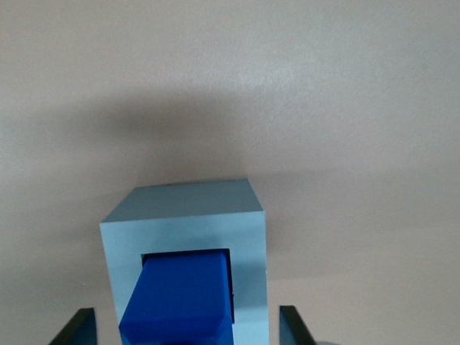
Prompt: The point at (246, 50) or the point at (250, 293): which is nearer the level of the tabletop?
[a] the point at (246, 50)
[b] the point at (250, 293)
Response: a

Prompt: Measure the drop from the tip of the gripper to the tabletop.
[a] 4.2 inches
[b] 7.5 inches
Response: a

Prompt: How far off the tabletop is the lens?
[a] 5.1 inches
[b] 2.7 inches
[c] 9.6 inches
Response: c

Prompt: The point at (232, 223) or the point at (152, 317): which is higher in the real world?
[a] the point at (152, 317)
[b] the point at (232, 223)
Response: a

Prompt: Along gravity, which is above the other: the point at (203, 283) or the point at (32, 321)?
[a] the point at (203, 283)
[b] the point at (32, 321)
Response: a

